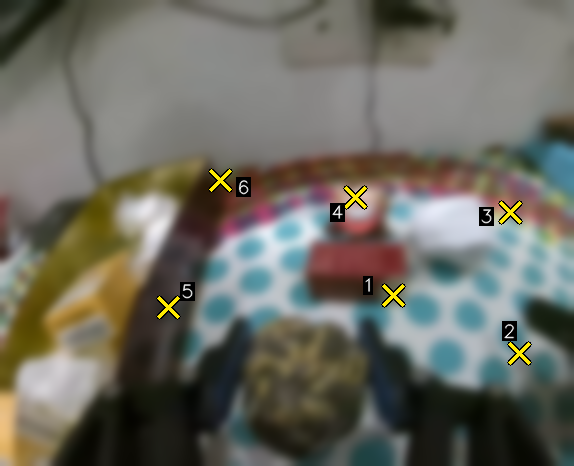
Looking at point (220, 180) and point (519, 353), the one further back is point (220, 180).
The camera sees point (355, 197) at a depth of 178 millimeters.
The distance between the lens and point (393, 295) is 151 millimeters.
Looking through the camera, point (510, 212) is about 200 millimeters away.
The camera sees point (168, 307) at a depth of 148 millimeters.
